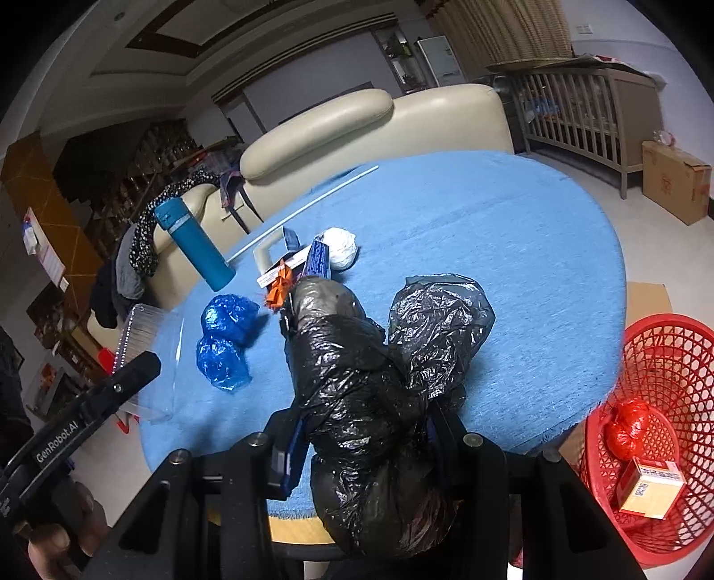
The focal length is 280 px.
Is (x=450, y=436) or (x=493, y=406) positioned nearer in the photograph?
(x=450, y=436)

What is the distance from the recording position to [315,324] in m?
0.10

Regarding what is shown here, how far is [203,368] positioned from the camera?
0.873ft

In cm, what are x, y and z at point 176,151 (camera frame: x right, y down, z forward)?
(-294.2, -260.7, 307.6)

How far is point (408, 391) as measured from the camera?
9.4 cm

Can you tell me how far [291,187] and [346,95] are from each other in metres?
0.35

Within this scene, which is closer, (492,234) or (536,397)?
(536,397)

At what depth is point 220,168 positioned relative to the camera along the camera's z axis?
9.157 ft

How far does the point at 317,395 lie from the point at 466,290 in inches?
2.97

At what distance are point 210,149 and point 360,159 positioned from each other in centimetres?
316.8

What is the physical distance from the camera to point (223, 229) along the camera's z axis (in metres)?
0.87

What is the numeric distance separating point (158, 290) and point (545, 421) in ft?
4.51

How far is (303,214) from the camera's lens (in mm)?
638

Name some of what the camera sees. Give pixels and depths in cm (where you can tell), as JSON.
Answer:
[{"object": "red mesh basket", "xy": [670, 357]}, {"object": "crumpled black plastic bag", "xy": [379, 384], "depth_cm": 8.9}, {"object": "orange wrapper", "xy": [279, 288], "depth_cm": 33.4}, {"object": "white wad", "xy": [342, 243], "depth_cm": 33.6}, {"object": "blue packet", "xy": [318, 259], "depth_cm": 30.3}]

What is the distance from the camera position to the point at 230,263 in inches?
25.00

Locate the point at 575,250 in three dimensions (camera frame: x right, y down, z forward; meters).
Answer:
(0.210, -0.062, 0.203)

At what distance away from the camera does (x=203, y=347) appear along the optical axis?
0.27 metres

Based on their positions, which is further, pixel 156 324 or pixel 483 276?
pixel 483 276
